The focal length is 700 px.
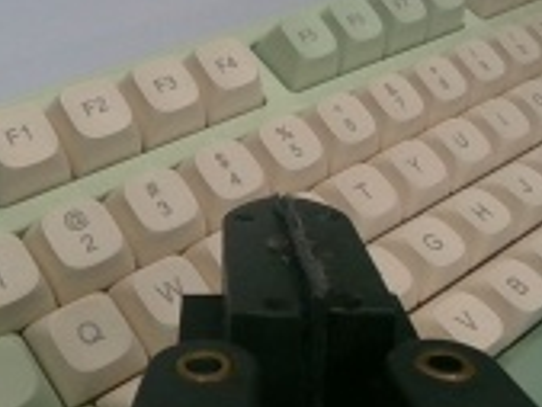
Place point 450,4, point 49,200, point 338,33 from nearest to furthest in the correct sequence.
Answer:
point 49,200 < point 338,33 < point 450,4

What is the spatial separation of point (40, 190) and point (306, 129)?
6.5 cm

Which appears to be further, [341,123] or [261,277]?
[341,123]

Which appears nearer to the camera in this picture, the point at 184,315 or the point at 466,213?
the point at 184,315

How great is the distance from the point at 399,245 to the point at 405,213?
0.57 inches

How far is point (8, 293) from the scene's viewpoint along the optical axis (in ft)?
0.40

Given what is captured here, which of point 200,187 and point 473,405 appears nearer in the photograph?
point 473,405

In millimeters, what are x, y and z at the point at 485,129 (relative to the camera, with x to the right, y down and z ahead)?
(58, -20, 197)

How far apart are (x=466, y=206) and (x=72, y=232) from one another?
0.10 metres

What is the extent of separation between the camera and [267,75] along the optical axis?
0.628 ft

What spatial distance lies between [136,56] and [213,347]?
0.17m

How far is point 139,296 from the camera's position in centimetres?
13.2

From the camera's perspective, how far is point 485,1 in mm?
237

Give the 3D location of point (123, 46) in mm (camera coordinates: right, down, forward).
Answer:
(-49, -52, 231)

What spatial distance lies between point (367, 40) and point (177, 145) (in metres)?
0.07

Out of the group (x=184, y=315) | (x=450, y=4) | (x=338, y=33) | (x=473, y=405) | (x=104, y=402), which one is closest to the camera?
(x=473, y=405)

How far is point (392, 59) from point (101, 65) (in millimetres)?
90

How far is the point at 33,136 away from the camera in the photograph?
0.14 m

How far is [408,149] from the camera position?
0.18m

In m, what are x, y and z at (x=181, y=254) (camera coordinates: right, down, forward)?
(-0.019, 0.011, 0.144)

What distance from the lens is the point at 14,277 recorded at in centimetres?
12.5

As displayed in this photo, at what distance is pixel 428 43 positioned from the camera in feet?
0.72

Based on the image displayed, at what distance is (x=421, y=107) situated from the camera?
0.19 m
